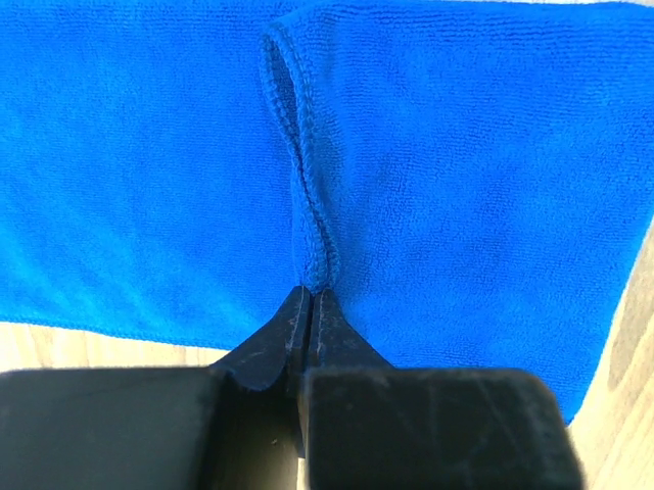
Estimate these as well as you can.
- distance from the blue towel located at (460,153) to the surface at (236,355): 10.0 cm
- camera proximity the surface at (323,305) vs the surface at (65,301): the surface at (323,305)
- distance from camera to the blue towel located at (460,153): 13.7 cm
